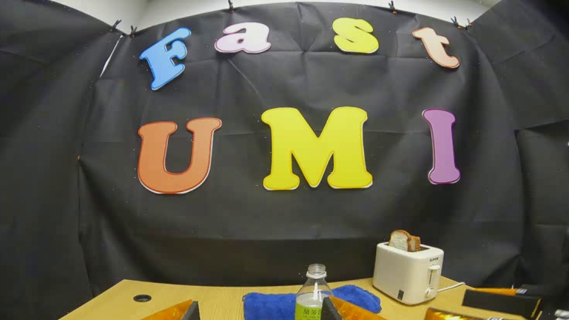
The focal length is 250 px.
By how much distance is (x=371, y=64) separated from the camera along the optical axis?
864 mm

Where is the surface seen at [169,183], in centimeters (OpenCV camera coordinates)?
(-36.1, 7.3, 71.1)

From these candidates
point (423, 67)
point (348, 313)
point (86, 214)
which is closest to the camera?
point (348, 313)

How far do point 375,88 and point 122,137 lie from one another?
3.054ft

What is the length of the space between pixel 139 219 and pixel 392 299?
2.617 ft

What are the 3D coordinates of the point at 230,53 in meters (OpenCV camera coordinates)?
(-0.194, -0.485, 0.877)

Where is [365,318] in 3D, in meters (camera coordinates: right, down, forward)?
(0.047, 0.093, 0.101)

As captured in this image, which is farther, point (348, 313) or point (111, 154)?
point (111, 154)

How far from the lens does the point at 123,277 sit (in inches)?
24.51

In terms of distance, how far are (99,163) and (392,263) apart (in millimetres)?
1007

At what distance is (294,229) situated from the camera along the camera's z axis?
0.679 m

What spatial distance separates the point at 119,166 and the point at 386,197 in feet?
2.937

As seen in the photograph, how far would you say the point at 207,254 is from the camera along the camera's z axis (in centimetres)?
65.3

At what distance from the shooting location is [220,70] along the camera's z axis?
85.5 cm

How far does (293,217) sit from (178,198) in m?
0.357

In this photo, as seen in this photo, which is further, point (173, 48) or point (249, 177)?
point (173, 48)

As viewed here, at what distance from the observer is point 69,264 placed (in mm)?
519

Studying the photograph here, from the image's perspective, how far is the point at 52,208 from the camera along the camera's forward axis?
0.529m

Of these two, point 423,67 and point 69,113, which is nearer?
point 69,113

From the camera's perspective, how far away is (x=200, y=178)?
0.720 metres

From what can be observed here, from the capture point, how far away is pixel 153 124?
77.7cm

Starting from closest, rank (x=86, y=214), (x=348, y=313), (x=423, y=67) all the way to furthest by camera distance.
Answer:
(x=348, y=313) → (x=86, y=214) → (x=423, y=67)

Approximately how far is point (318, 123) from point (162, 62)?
706mm
